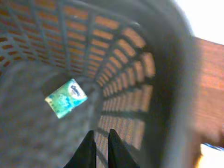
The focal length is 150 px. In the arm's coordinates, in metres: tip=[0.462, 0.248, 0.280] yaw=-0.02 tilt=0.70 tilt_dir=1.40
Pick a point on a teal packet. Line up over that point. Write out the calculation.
Teal packet: at (66, 98)
Spot straight below the gripper: (89, 125)
Offset right in the picture ≈ -0.048 m
Offset up in the picture ≈ 0.053 m
Picture right, in the arm's axes = (cos(yaw), sin(yaw)) = (cos(-0.02), sin(-0.02)) = (1.000, -0.020)
Picture up, in the arm's axes = (-sin(yaw), cos(yaw)) = (0.020, 1.000)
Move = offset right × picture right + offset up × picture up = -0.048 × (1.000, -0.020) + 0.053 × (0.020, 1.000) = (-0.047, 0.054) m
Target = tip + move = (0.462, 0.248) + (-0.047, 0.054) = (0.415, 0.302) m
Length of the move = √((-0.047)² + 0.054²) = 0.072 m
Lined up before moving (within 0.02 m)? 0.072 ≥ 0.02, so no
